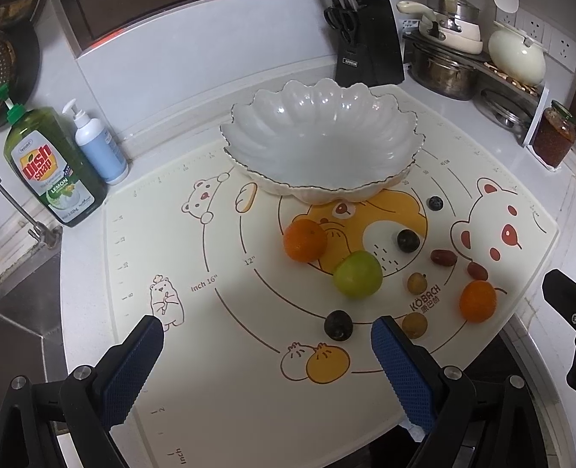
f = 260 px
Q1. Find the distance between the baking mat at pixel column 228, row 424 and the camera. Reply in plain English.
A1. Close to 19.7 cm.

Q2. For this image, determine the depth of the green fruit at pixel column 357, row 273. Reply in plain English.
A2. Depth: 23.4 cm.

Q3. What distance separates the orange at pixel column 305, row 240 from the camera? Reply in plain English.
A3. Close to 26.4 cm.

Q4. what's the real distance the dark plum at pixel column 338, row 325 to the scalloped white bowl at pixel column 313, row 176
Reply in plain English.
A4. Estimated: 20.7 cm.

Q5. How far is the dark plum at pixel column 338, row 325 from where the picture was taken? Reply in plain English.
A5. 22.8 cm or so.

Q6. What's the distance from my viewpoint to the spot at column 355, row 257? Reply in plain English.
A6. 24.2 cm from the camera.

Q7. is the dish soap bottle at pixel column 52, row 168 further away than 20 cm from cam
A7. Yes.

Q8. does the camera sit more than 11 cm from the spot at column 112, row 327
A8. Yes.

